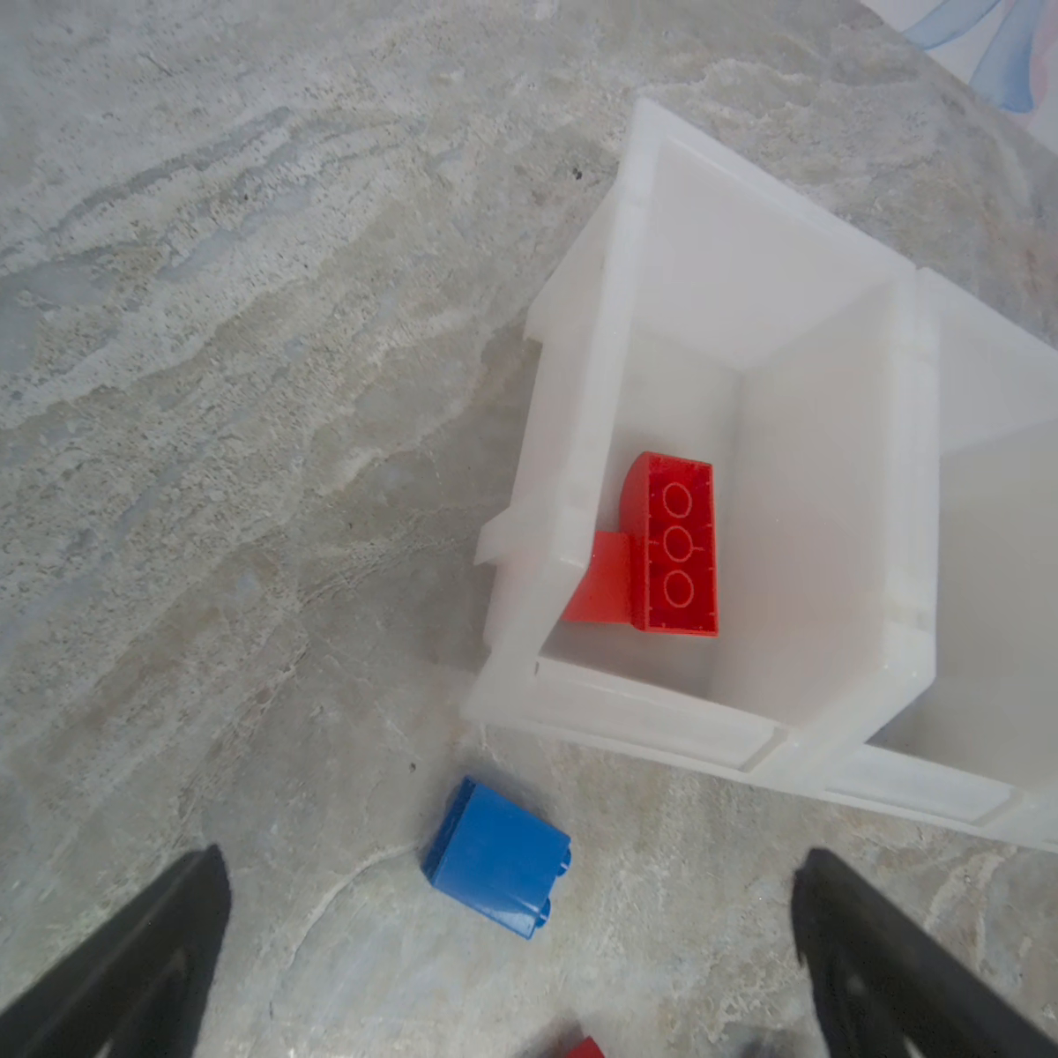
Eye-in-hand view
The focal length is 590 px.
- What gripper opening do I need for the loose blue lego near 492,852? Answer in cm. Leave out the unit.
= 4.0
